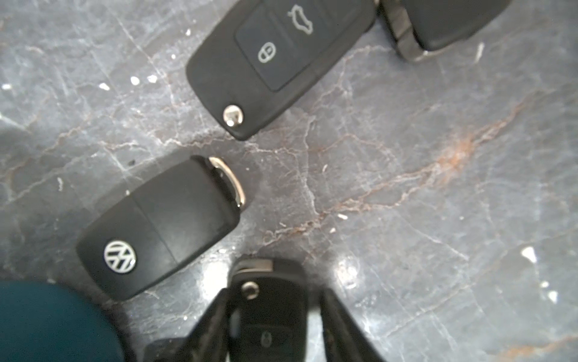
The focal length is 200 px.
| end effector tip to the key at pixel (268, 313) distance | 16 millimeters |
